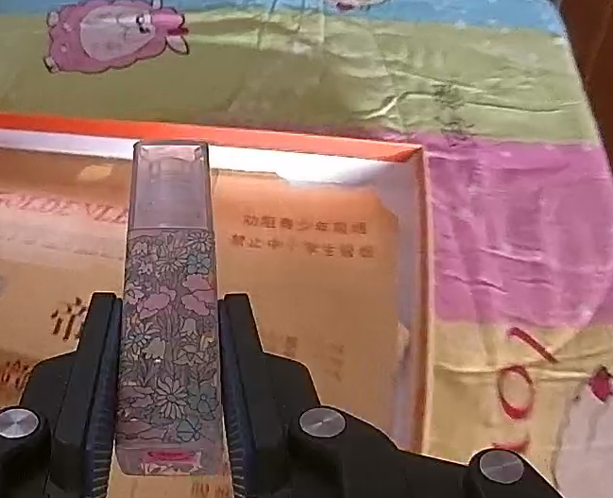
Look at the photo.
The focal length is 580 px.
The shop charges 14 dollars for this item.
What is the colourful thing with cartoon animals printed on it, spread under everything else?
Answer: A cloth or table cover
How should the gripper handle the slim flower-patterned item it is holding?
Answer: Grip it gently by its sides
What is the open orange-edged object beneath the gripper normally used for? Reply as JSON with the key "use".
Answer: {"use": "holding or storing things"}
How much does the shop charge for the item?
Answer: 14 dollars
farther from camera: pixel x=133, y=44 or the floral bottle @ x=168, y=316?
Answer: pixel x=133, y=44
